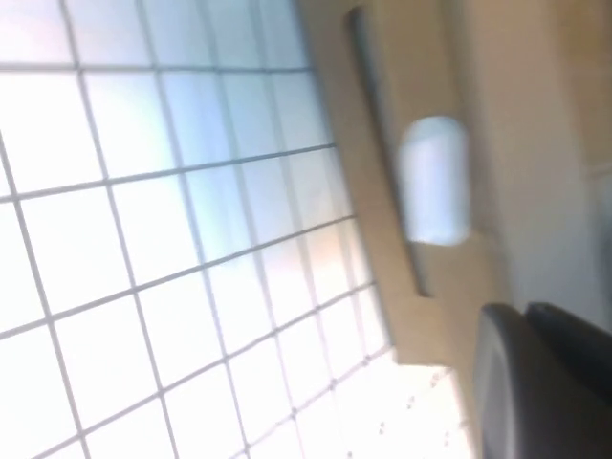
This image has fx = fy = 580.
**Question:** Is pixel 192,154 set back farther from the camera than pixel 367,224?
**Answer:** No

**Question:** Estimate the camera's range to pixel 307,270. (in centimeters) Leave out the unit.
**Answer:** 36.7

**Question:** Along the camera's viewing axis, how much farther is pixel 189,221 than pixel 84,279 in centimeters? Leave out the unit.
**Answer:** 4.8

**Question:** Given 24 cm, is pixel 267,201 nearer the camera than that?
**Answer:** No

**Question:** Distance of pixel 116,331 from the lens in centimeters? Leave out the unit.
**Answer:** 26.0

**Question:** Length of the straight line joining pixel 267,201 and pixel 84,279 in centimeters? Leave out the unit.
**Answer:** 12.6

